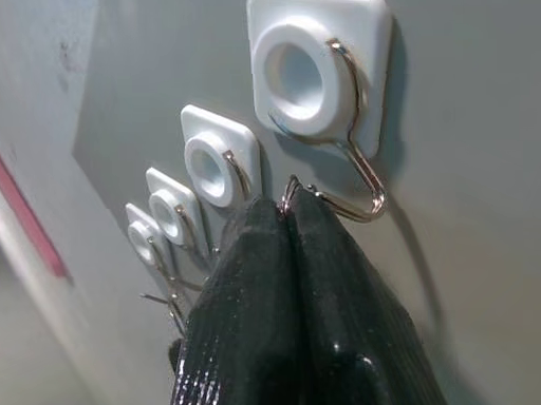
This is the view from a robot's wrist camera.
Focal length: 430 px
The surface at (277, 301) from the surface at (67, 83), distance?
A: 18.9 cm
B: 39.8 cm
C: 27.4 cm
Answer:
C
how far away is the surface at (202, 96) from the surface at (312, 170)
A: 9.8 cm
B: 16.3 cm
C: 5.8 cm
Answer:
C
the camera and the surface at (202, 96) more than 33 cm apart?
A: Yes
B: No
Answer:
B
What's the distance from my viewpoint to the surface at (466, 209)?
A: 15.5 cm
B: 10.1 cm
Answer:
B
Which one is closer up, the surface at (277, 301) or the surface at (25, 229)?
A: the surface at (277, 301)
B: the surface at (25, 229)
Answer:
A
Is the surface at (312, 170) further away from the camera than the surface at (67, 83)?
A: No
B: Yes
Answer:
A
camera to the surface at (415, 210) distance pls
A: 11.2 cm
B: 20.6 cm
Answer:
A
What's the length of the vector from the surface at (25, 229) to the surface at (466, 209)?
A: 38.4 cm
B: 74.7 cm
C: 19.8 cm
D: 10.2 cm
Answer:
B
